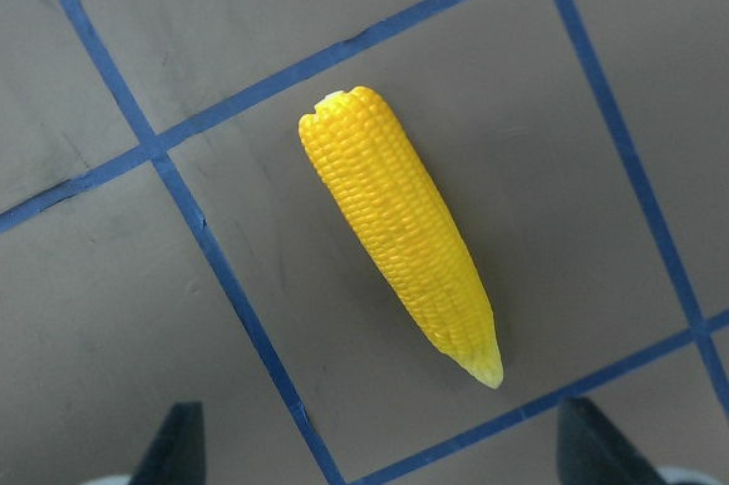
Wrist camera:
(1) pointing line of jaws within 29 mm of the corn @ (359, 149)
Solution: No.
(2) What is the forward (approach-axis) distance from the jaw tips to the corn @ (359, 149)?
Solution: 13.7 cm.
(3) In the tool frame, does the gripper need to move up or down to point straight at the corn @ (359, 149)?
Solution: Up.
